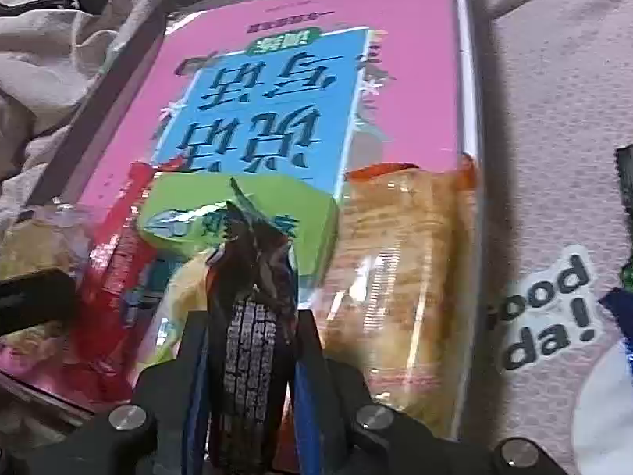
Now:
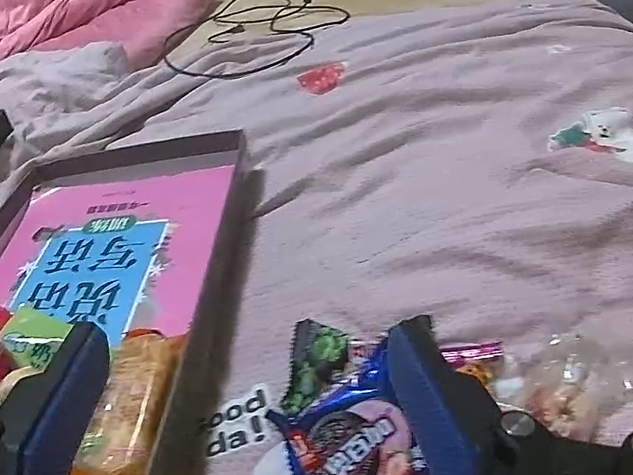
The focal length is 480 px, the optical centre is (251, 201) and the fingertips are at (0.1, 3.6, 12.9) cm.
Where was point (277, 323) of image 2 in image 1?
[572, 153]
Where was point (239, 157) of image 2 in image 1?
out of view
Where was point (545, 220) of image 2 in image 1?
out of view
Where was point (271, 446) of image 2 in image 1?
[605, 348]
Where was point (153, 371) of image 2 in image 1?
[430, 230]
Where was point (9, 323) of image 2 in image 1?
[153, 183]
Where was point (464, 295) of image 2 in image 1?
out of view
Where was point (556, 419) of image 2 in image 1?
out of view
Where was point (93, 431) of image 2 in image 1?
[331, 346]
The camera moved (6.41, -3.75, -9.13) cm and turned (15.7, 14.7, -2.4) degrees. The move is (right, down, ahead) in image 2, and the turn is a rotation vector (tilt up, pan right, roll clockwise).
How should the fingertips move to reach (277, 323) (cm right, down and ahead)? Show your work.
Match in image 1: (572, 153)
Lens distortion: too large to triangulate
Depth ≈ 26.7 cm
Right of the camera = (x − centre x) × depth / focal length = (277 − 251) × 26.7 / 480 = 1.4 cm
Down from the camera = (y − centre y) × depth / focal length = (323 − 201) × 26.7 / 480 = 6.8 cm
Offset = (right, down, depth) − fingertips = (1.4, 6.8, 26.7) − (0.1, 3.6, 12.9) = (1.3, 3.2, 13.8) cm
Between the fingers? no
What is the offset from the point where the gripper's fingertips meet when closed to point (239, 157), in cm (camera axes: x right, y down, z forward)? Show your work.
Match in image 1: out of view, so can't triangulate
Depth ≈ 36.0 cm
Right of the camera = (x − centre x) × depth / focal length = (239 − 251) × 36.0 / 480 = -0.9 cm
Down from the camera = (y − centre y) × depth / focal length = (157 − 201) × 36.0 / 480 = -3.3 cm
Offset = (right, down, depth) − fingertips = (-0.9, -3.3, 36.0) − (0.1, 3.6, 12.9) = (-1.0, -6.9, 23.1) cm
Between the fingers? no
